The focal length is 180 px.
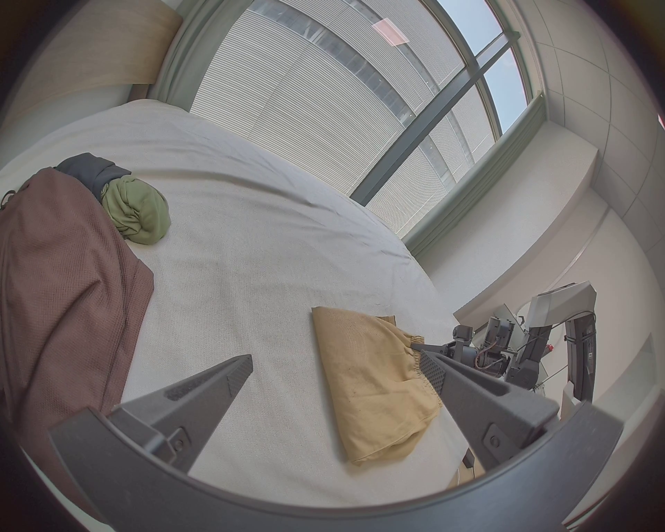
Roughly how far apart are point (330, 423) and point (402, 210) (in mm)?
1742

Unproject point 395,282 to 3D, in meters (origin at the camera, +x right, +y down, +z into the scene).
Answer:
(0.235, 0.059, 0.655)

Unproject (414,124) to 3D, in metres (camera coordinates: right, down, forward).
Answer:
(0.630, -1.100, 1.094)

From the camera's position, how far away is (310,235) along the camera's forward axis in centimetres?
48.4

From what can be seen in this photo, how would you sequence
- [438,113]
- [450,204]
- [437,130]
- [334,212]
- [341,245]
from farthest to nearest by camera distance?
[450,204] → [437,130] → [438,113] → [334,212] → [341,245]

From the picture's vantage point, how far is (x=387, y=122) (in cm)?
107.4

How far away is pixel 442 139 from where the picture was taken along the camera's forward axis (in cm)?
114.9

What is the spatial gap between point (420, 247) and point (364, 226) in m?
1.239

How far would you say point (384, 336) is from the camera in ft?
1.009

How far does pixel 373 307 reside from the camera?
438 mm

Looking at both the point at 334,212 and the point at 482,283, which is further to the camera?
the point at 482,283

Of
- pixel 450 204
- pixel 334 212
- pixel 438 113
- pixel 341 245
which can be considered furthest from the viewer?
pixel 450 204

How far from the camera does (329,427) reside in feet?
0.594

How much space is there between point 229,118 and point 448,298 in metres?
2.387

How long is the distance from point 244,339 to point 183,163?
0.442m

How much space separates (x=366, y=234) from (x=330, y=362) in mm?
706

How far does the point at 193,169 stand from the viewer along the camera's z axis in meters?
0.335

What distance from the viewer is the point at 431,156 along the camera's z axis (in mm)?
1251

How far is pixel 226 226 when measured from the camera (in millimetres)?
305

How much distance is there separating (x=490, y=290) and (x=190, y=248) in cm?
240.7

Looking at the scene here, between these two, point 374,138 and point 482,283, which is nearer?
point 374,138

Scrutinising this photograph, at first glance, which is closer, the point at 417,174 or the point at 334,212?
the point at 334,212

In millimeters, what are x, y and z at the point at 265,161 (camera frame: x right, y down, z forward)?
(-307, -480, 723)
